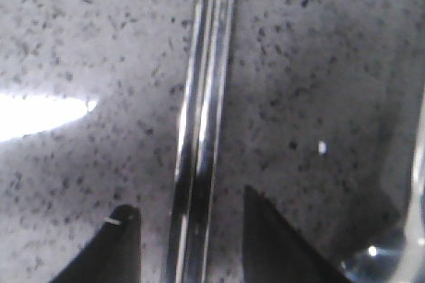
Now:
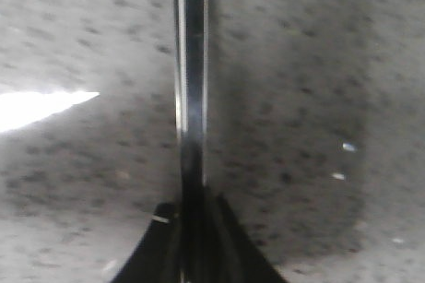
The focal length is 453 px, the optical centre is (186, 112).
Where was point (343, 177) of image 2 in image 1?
out of view
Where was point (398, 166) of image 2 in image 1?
out of view
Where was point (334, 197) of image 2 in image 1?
out of view
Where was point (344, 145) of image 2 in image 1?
out of view
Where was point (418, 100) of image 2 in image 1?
out of view
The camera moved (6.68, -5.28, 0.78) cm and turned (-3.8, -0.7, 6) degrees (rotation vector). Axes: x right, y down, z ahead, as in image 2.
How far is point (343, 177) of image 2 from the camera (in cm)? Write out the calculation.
Match in image 1: out of view, so can't triangulate
Depth ≈ 12.4 cm
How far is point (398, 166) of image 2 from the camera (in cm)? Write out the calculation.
Match in image 1: out of view, so can't triangulate
Depth ≈ 12.5 cm
